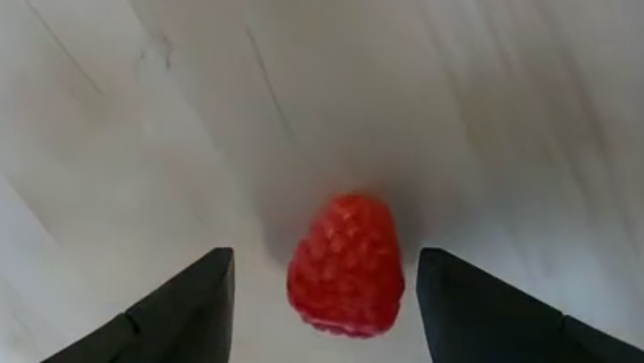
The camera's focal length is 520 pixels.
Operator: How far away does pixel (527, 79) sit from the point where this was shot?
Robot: Approximately 10.3 cm.
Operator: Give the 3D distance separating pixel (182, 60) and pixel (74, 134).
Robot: Approximately 2.9 cm.
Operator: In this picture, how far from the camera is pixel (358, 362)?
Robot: Approximately 12.9 cm.
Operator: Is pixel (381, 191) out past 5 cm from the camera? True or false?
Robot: True.
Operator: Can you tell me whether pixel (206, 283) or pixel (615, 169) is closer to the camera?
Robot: Pixel (206, 283).
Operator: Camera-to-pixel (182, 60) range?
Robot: Approximately 10.2 cm.
